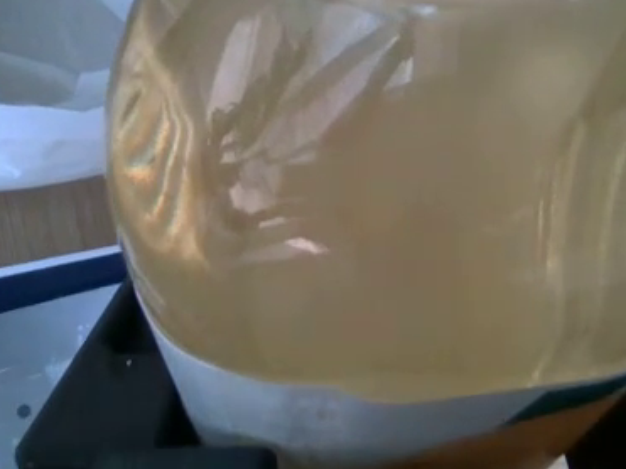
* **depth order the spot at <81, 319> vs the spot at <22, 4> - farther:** spot at <22, 4>
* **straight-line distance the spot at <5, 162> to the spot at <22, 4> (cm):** 15
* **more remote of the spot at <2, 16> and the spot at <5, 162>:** spot at <2, 16>
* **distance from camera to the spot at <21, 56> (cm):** 28
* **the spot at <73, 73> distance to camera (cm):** 30
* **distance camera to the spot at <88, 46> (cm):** 31
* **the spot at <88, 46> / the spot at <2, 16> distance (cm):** 5
